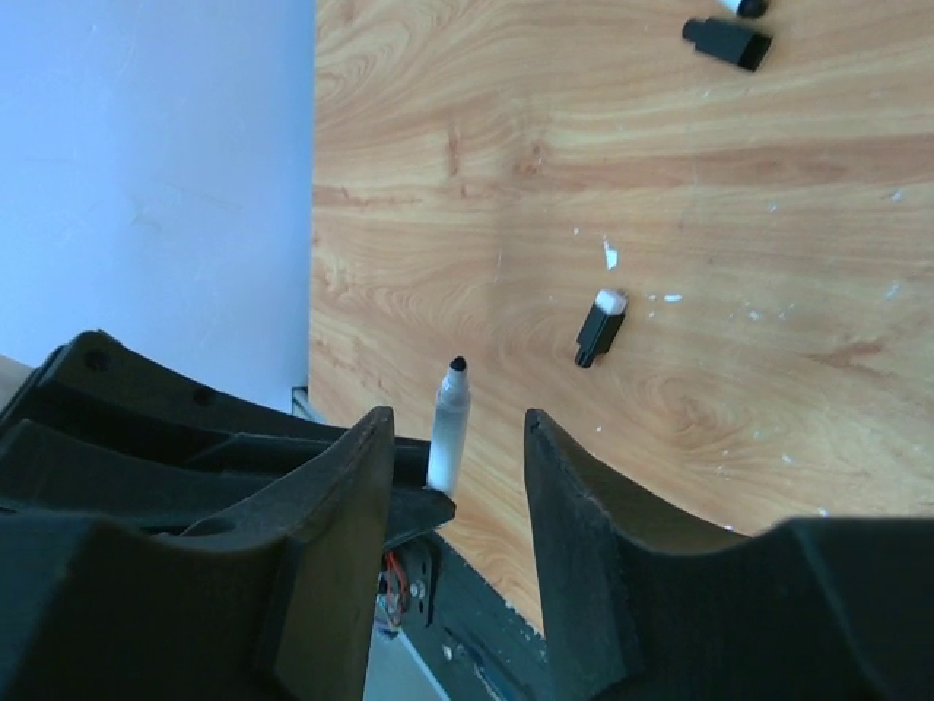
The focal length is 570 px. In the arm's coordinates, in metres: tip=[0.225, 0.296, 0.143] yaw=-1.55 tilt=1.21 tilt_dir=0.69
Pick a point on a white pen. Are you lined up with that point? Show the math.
White pen: at (453, 408)
Going straight down, the gripper lands at: (743, 390)
Error right in the image ≈ 0.007 m (as if seen from straight overhead; perspective puts the point's pixel left of the landing spot)
Error up in the image ≈ 0.005 m (as if seen from straight overhead; perspective puts the point's pixel below the landing spot)
Image right, in the arm's axes = (cos(yaw), sin(yaw)) = (cos(-1.55), sin(-1.55)) = (0.021, -1.000)
Image up, in the arm's axes = (-sin(yaw), cos(yaw)) = (1.000, 0.021)
Move = error right * image right + error up * image up = 0.007 * (0.021, -1.000) + 0.005 * (1.000, 0.021) = (0.005, -0.007) m
Goal = tip + move = (0.225, 0.296) + (0.005, -0.007) = (0.230, 0.289) m
Distance to move = sqrt(0.005^2 + (-0.007)^2) = 0.009 m
Lined up (within 0.02 m)? 0.009 < 0.02, so yes
